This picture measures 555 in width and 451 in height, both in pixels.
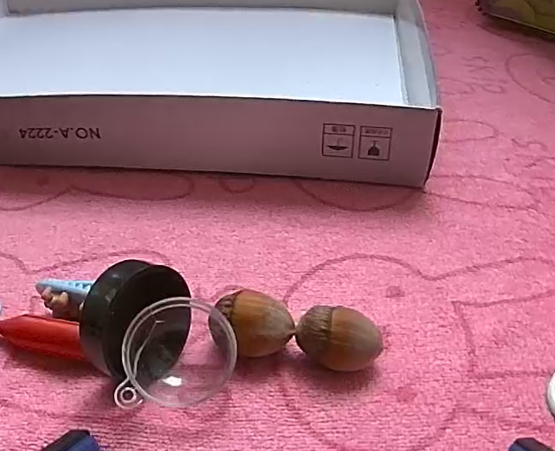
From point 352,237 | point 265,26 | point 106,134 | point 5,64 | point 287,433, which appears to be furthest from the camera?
point 265,26

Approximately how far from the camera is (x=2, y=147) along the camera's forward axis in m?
0.260

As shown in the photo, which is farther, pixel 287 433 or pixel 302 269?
pixel 302 269

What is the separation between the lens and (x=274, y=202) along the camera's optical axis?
245mm

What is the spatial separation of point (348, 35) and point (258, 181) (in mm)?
175

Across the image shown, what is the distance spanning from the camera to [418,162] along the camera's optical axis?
0.245 metres

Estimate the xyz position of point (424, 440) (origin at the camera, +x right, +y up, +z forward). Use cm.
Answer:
(3.9, -5.6, 15.9)

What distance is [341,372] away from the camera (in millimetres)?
178

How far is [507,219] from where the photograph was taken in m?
0.238

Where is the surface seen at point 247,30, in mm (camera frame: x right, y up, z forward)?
(-20, 125, 393)

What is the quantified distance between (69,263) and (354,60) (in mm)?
210

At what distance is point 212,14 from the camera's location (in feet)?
1.379

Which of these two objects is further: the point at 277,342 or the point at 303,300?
the point at 303,300

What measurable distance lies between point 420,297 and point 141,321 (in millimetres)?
92

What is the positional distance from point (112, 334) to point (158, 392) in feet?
0.076

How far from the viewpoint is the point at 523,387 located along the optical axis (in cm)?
17.2

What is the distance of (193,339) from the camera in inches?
7.35

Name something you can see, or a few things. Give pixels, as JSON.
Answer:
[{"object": "clear dome", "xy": [158, 338]}]
